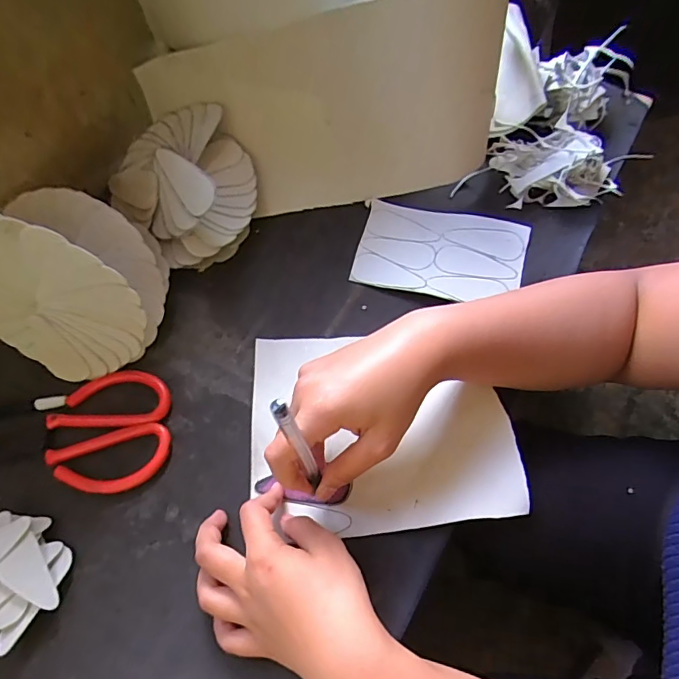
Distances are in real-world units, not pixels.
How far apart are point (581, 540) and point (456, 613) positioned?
1.439 feet

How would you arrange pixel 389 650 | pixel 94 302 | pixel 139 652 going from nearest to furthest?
pixel 389 650, pixel 139 652, pixel 94 302

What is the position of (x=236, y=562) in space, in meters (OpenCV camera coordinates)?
(-0.066, 0.145, 0.284)

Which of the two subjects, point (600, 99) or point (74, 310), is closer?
point (74, 310)

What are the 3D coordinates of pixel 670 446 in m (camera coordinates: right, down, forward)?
(0.291, 0.096, 0.381)

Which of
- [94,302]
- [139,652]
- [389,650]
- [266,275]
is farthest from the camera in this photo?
[266,275]

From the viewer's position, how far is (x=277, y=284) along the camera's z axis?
1.428ft

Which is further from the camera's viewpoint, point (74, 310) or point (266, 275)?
point (266, 275)

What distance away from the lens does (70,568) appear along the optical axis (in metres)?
0.322

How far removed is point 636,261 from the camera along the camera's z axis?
99.3cm

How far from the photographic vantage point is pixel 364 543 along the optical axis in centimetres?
31.6

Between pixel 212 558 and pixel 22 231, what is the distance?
0.245 meters

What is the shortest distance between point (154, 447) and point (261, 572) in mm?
152

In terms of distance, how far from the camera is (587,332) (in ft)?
1.056

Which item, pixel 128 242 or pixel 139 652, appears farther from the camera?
pixel 128 242

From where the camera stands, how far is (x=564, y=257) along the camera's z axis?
1.365 feet

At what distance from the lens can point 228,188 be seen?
0.461 metres

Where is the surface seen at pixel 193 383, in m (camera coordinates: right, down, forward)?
(-0.121, 0.041, 0.395)

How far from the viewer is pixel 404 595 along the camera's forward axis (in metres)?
0.296

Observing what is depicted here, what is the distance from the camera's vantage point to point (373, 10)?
1.310ft

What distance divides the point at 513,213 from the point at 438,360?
0.235 metres

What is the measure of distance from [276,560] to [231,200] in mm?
327

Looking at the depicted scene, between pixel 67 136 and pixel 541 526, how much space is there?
54.5 cm
